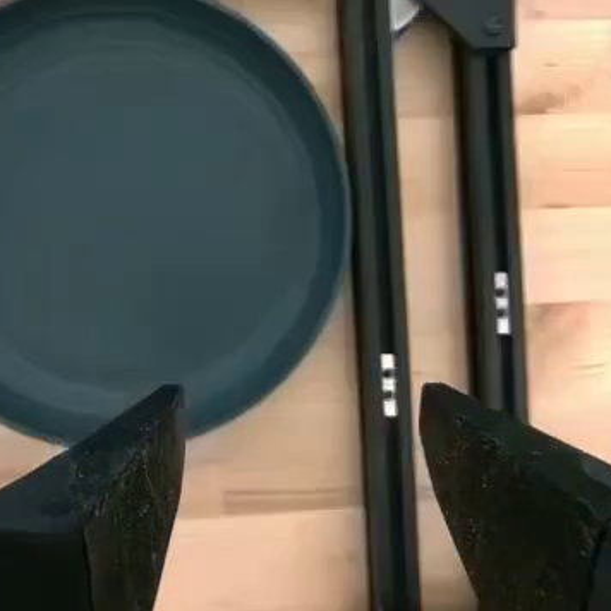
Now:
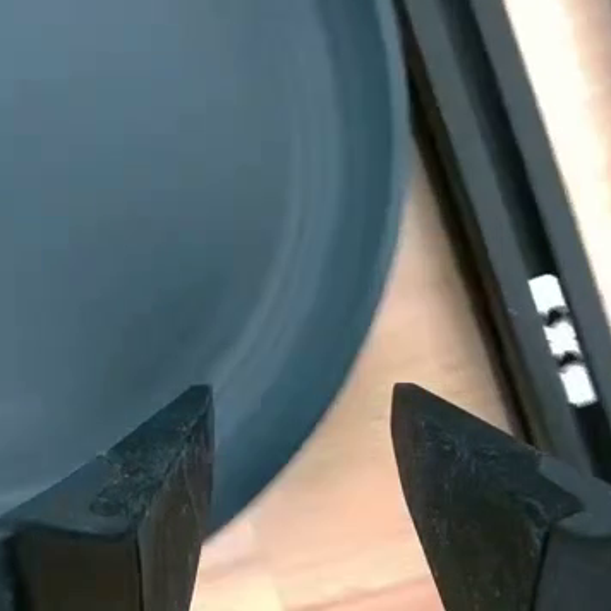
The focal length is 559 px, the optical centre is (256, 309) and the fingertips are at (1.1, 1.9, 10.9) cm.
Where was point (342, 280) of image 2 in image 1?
[300, 331]
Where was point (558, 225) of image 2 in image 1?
[399, 332]
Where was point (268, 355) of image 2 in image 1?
[252, 356]
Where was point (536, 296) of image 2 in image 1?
[382, 361]
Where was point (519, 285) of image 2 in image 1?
[377, 355]
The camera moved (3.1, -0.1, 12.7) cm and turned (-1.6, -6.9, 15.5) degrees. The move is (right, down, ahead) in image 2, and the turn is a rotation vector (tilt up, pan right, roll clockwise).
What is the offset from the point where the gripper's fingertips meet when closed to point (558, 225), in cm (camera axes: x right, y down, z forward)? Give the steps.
Same point in image 1: (399, 332)
Lens distortion: small
Corrected for the turn = (399, 332) rotated by (1.6, 6.9, -15.5) degrees = (471, 267)
Disparity in x = 471 - 558 = -87 px
Pixels from centre = 471 - 256 = 215 px
Depth = (focal length × move right - pixels from centre × move ahead) / disparity = (559 × 3.1 - 215 × 12.7) / (-87) = (1732.9 - 2730.5) / (-87) = -997.6 / (-87) = 11.5 cm
Right of the camera = (x - centre x) × depth / focal length = (558 - 256) × 11.5 / 559 = 6.2 cm
Down from the camera = (y - centre y) × depth / focal length = (225 - 309) × 11.5 / 559 = -1.7 cm
Offset = (right, down, depth) - fingertips = (6.2, -1.7, 11.5) - (1.1, 1.9, 10.9) = (5.1, -3.6, 0.6) cm
Is that point where the fingertips would close? no
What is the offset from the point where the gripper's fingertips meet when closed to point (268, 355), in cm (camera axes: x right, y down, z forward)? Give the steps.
Same point in image 1: (252, 356)
Lens distortion: small
Corrected for the turn = (252, 356) rotated by (1.6, 6.9, -15.5) degrees = (329, 331)
Disparity in x = 329 - 268 = 61 px
Pixels from centre = 329 - 256 = 73 px
Depth = (focal length × move right - pixels from centre × move ahead) / disparity = (559 × 3.1 - 73 × 12.7) / 61 = (1732.9 - 927.1) / 61 = 805.8 / 61 = 13.2 cm
Right of the camera = (x - centre x) × depth / focal length = (268 - 256) × 13.2 / 559 = 0.3 cm
Down from the camera = (y - centre y) × depth / focal length = (355 - 309) × 13.2 / 559 = 1.1 cm
Offset = (right, down, depth) - fingertips = (0.3, 1.1, 13.2) - (1.1, 1.9, 10.9) = (-0.8, -0.8, 2.3) cm
Is that point where the fingertips would close? no
